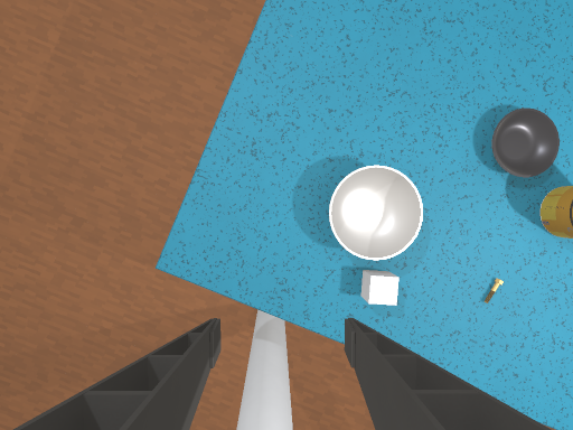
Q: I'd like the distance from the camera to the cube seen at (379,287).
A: Roughly 41.2 centimeters.
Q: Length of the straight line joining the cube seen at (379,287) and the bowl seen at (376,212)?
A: Roughly 10.4 centimeters.
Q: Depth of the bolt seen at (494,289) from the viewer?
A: Roughly 44.9 centimeters.
